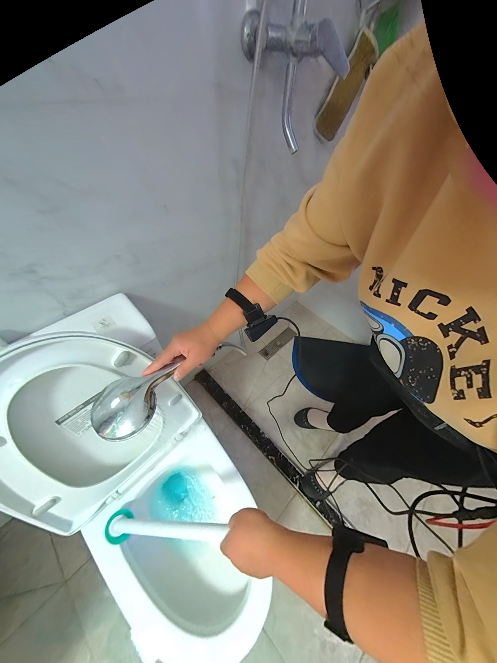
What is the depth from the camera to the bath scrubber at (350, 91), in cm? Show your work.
Opposite edges: (373, 34), (319, 138)
Real size parallel to the image plane ≈ 36.9 cm
Size in the image = √((373 - 319)² + (138 - 34)²) = 117 px
Focal length ≈ 220 px
Depth = focal length × real size / size in the image = 220 × 36.9 / 117 = 69.4 cm
